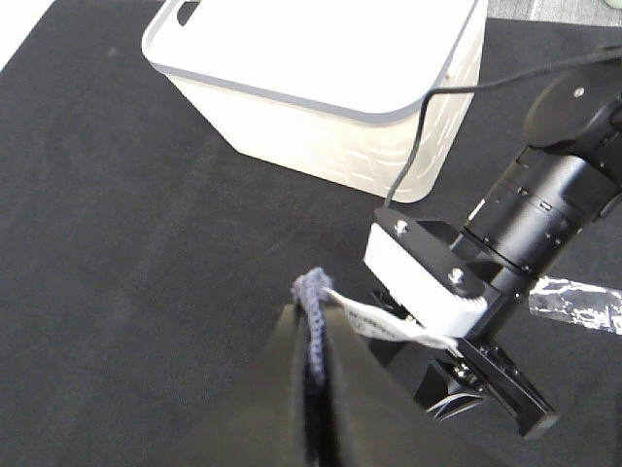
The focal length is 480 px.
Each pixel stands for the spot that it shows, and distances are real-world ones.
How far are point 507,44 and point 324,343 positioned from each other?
542 millimetres

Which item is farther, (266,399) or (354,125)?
(354,125)

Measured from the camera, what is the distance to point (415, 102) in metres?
0.35

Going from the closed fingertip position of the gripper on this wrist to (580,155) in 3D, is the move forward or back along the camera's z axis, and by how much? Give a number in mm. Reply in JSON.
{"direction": "forward", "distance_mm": 147}

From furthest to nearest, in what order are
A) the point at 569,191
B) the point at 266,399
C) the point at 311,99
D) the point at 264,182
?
the point at 264,182 > the point at 311,99 > the point at 569,191 > the point at 266,399

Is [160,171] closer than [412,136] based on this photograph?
No

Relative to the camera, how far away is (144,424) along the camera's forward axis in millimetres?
475

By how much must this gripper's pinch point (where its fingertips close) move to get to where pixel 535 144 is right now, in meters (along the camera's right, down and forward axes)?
(0.133, -0.071, 0.163)

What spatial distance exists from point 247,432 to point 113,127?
0.66m

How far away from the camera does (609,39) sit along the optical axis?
51.2 cm

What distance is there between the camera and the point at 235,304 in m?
0.50

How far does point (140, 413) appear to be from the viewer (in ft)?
1.58

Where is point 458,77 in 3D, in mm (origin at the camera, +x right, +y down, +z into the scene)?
(126, -114, 409)

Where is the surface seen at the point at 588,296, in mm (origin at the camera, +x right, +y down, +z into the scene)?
(242, 73, 419)

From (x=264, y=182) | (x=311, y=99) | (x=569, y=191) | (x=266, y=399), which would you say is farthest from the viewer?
(x=264, y=182)

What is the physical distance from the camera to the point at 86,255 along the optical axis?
58.1 centimetres

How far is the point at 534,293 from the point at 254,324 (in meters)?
0.27

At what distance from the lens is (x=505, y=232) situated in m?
0.28

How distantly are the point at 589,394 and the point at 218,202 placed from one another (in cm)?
40.5

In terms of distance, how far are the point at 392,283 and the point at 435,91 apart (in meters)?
0.14

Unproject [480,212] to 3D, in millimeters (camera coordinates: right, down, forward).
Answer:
(107, 0, 300)

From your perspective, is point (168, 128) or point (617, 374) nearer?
point (617, 374)

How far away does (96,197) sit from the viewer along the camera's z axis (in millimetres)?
613

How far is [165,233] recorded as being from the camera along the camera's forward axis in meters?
0.56

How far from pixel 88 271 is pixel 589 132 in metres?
0.53

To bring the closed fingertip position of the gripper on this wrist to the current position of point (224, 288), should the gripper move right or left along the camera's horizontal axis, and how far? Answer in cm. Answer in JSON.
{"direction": "left", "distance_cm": 9.0}

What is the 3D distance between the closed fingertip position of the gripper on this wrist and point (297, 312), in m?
0.01
